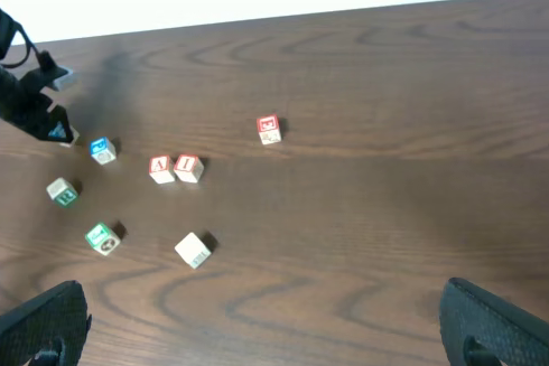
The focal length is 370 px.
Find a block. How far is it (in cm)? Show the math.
Position in the image: (192, 250)
Edge pixels: (182, 240), (203, 261)
Size in the image = √((203 − 182)² + (261 − 240)²) = 30 px
True size ≈ 3.8 cm
Depth = focal length × true size ÷ size in the image = 370 × 3.8 ÷ 30 = 46.9 cm
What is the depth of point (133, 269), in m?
0.508
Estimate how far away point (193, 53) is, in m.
0.735
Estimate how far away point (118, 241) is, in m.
0.532
